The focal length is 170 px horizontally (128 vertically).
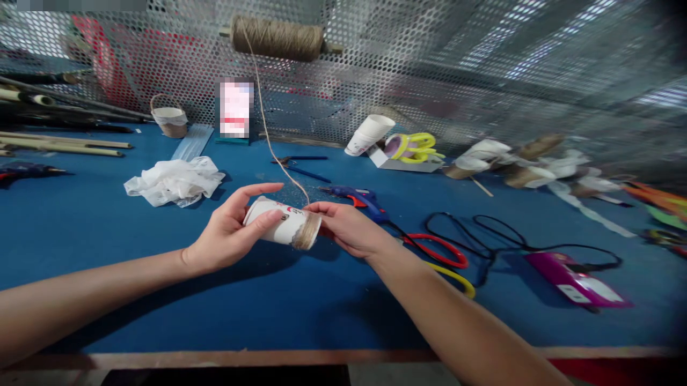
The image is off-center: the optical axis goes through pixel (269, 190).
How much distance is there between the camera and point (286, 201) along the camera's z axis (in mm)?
336

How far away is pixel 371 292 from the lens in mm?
238

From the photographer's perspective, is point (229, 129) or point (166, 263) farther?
point (229, 129)

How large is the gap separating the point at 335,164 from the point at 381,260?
1.113ft

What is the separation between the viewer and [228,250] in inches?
6.00

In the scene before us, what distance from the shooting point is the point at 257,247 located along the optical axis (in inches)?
10.10

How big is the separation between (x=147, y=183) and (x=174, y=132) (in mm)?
225

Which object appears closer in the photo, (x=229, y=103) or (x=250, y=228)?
(x=250, y=228)

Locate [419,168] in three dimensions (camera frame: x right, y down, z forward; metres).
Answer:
(0.411, -0.081, 0.468)

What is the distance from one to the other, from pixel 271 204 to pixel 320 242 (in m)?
0.135

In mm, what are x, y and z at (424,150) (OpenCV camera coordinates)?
(379, -130, 417)

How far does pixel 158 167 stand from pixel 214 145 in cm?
18.5

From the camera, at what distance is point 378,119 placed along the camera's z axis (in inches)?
16.61

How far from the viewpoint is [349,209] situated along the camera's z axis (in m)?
0.219

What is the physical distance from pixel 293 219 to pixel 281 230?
0.019m

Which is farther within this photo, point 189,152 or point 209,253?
point 189,152

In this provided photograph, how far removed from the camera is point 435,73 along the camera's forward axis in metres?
0.370

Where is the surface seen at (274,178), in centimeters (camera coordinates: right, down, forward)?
(1.2, -3.4, 37.9)

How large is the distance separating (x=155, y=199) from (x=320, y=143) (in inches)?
18.96

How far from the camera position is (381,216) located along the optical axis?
311 millimetres

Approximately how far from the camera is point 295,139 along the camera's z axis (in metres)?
0.533
